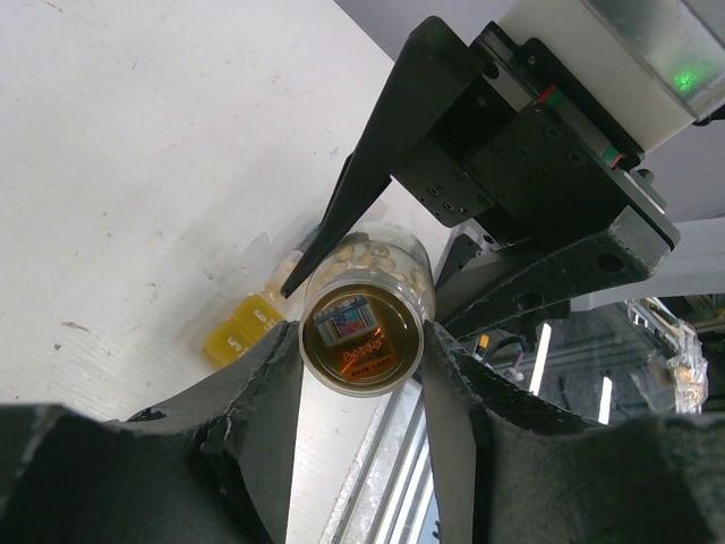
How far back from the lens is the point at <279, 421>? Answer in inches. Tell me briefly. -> The estimated depth of the point at <279, 421> from the camera is 2.7 inches.
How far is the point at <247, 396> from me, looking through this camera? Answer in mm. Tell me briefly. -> The camera is separated from the point at <247, 396> by 83 millimetres.
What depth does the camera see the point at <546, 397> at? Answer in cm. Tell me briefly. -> Measured from the camera, the point at <546, 397> is 53.8 centimetres away.
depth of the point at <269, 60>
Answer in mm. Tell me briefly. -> From the lens, the point at <269, 60> is about 460 millimetres away.
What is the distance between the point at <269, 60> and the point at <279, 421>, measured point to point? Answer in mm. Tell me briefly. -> The Euclidean distance from the point at <269, 60> to the point at <279, 421> measures 470 millimetres.
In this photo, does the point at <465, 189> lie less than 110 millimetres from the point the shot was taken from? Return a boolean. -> false
